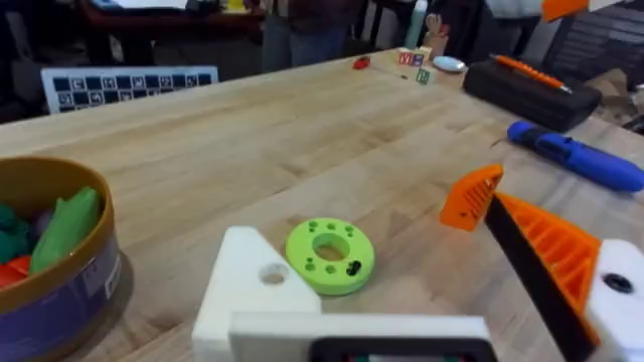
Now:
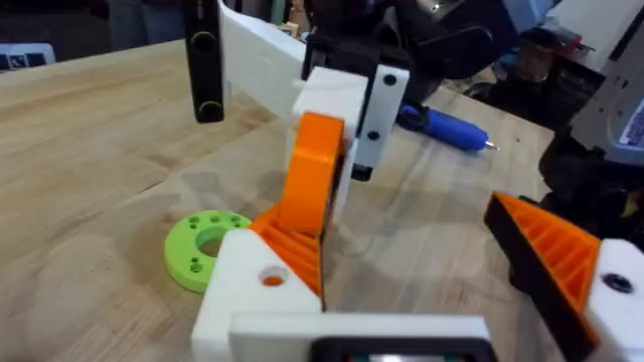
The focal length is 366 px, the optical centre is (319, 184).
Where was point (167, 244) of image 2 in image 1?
[288, 243]
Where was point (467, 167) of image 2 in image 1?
[616, 210]
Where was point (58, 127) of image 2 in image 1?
[217, 134]
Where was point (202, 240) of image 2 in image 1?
[317, 244]
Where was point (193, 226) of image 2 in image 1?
[312, 230]
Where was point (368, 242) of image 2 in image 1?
[482, 274]
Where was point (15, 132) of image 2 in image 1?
[188, 136]
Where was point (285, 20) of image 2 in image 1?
[418, 44]
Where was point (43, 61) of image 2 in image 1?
[210, 81]
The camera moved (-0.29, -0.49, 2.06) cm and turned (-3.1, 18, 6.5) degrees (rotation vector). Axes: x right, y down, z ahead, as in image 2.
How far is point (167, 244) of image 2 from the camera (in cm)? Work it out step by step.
Match in image 1: (288, 243)
Lens distortion: small
Corrected for the turn = (288, 243) rotated by (3.1, -18, -6.5) degrees = (172, 237)
Shift in y = 237 - 244 = -7 px, too small to triangulate
Estimated depth: about 32.2 cm
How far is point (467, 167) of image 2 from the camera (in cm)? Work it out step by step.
Match in image 1: (616, 210)
Lens distortion: small
Corrected for the turn = (616, 210) rotated by (3.1, -18, -6.5) degrees = (460, 165)
Shift in x = 460 - 467 = -7 px, too small to triangulate
Estimated depth: about 61.3 cm
